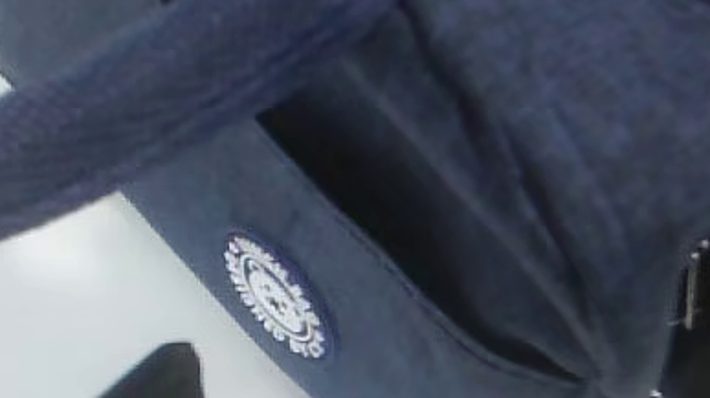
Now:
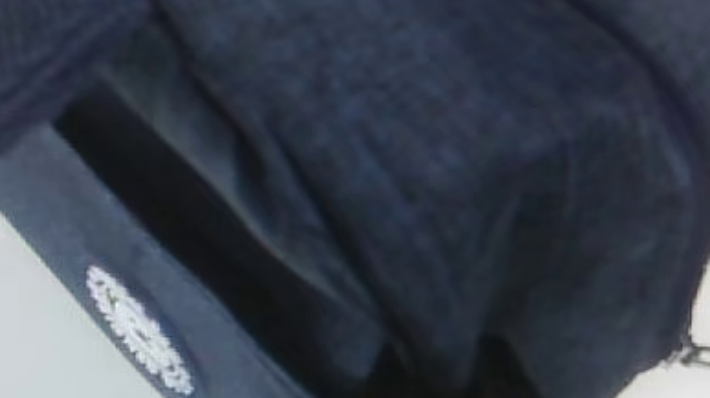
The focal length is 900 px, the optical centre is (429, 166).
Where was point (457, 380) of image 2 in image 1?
on the gripper
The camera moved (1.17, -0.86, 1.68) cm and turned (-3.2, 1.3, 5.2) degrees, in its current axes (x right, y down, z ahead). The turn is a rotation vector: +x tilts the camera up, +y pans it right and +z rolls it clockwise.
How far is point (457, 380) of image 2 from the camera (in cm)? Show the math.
Same point in image 1: it moves with the camera, so can't triangulate
Depth by eye: about 10.4 cm
